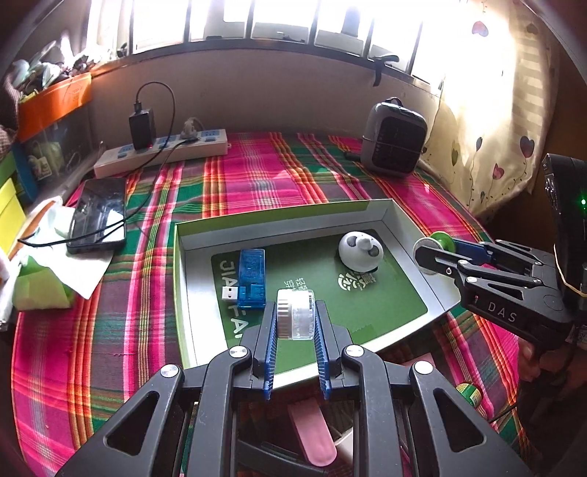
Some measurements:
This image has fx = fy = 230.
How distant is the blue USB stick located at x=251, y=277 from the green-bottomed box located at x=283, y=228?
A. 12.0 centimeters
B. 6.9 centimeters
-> B
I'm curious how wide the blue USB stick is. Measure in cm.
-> 2.1 centimeters
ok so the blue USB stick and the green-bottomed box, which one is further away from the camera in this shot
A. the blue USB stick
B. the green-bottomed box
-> B
